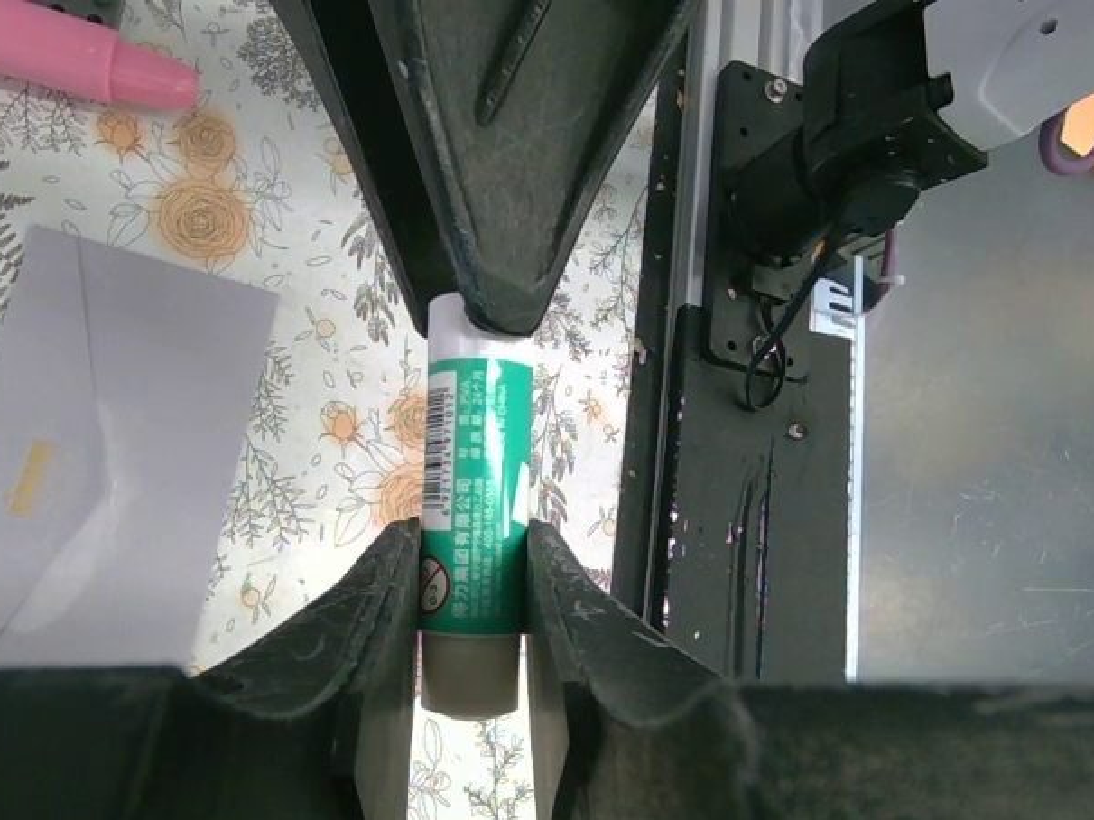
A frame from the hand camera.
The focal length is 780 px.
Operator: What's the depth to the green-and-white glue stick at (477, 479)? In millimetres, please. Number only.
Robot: 133
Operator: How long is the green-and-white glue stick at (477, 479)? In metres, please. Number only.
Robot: 0.066
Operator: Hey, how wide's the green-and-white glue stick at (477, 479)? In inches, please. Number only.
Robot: 0.7
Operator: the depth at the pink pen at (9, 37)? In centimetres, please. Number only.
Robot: 33.0
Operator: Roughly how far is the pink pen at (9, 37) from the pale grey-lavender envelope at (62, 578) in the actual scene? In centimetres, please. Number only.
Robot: 23.3
